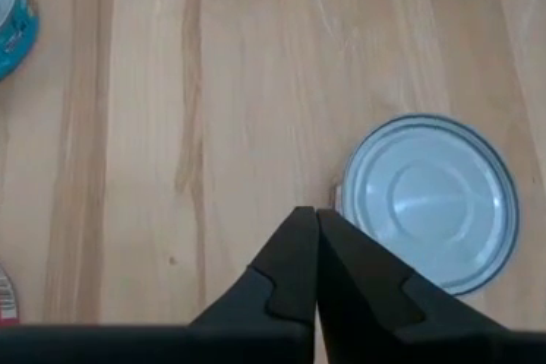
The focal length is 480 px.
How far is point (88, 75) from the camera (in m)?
0.245
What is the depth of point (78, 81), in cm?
24.3
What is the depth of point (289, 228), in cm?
9.2
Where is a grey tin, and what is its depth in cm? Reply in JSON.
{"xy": [429, 199], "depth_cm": 21.7}
